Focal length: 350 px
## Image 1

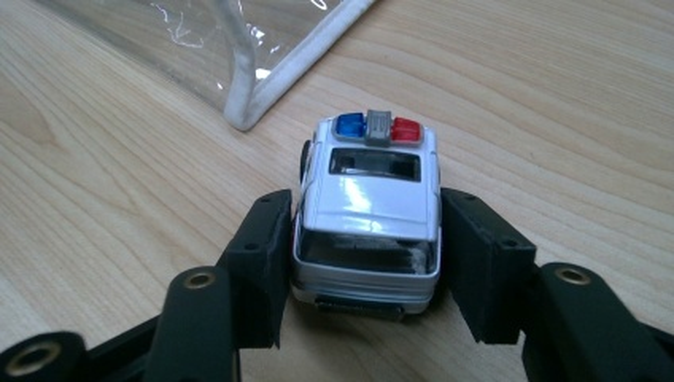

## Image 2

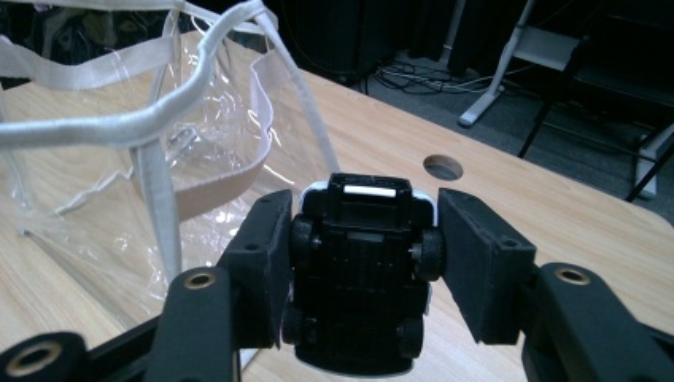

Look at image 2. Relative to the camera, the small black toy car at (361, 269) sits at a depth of 9 cm.
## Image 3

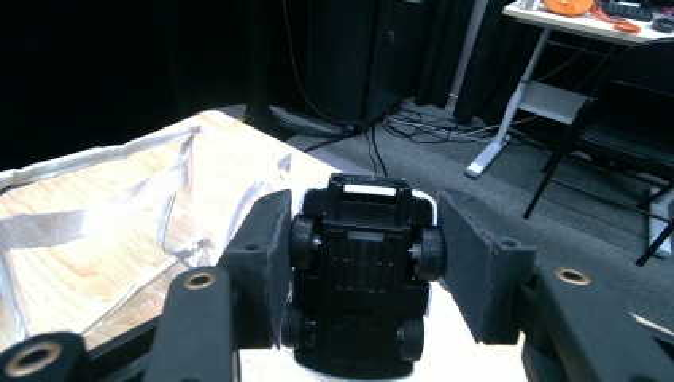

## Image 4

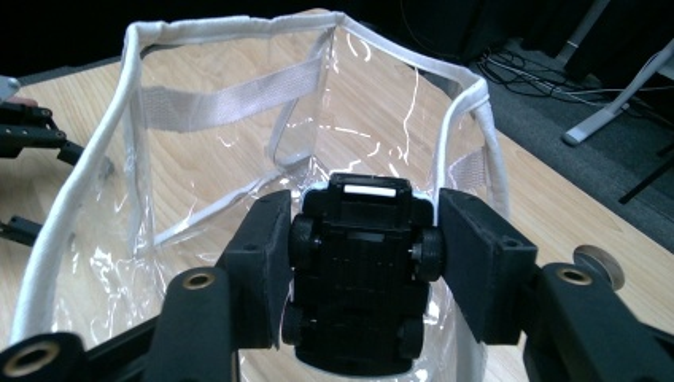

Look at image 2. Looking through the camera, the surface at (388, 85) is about 182 cm away.
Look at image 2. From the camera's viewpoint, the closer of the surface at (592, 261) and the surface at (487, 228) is the surface at (487, 228).
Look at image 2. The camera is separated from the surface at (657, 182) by 140 cm.
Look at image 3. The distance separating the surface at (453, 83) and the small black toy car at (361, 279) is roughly 212 cm.
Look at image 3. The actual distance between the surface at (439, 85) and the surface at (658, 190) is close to 115 cm.
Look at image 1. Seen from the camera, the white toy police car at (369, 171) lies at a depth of 9 cm.
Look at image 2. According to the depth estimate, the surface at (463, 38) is 181 cm from the camera.
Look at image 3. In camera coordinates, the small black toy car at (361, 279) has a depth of 9 cm.
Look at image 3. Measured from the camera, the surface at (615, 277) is 120 cm away.
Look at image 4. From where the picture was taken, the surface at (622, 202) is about 123 cm away.
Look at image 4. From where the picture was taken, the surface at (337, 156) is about 38 cm away.
